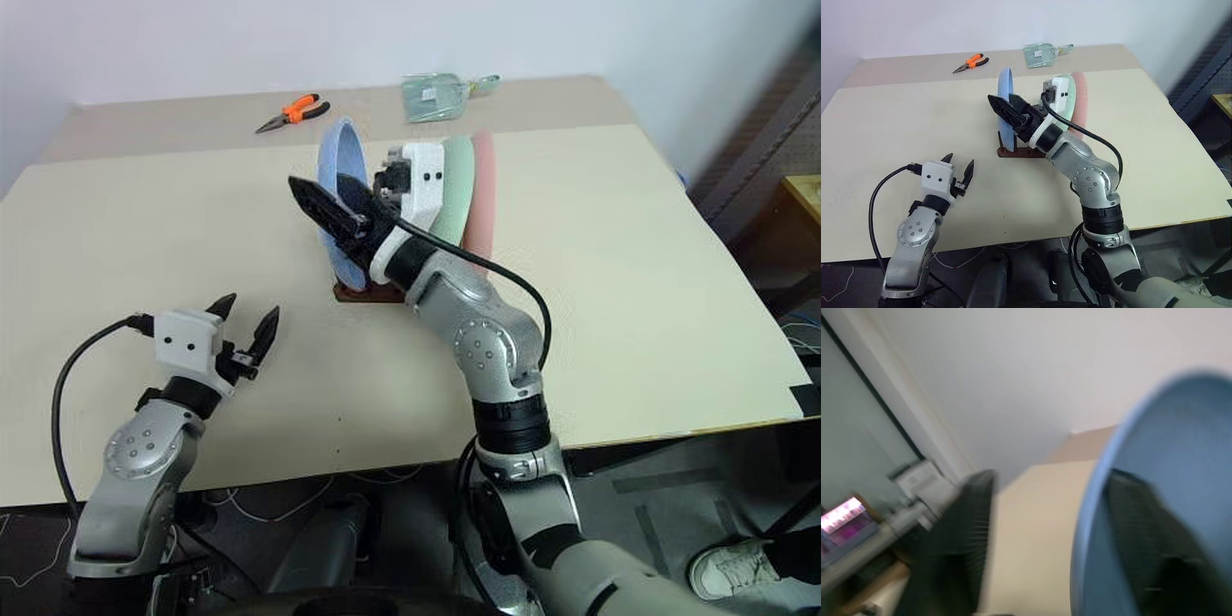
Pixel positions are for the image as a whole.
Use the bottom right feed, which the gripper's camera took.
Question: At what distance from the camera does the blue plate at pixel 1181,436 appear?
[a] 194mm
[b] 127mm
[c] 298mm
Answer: [b] 127mm

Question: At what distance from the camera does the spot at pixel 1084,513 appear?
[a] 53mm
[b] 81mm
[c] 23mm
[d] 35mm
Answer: [b] 81mm

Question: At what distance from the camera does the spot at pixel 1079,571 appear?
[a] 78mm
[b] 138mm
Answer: [a] 78mm

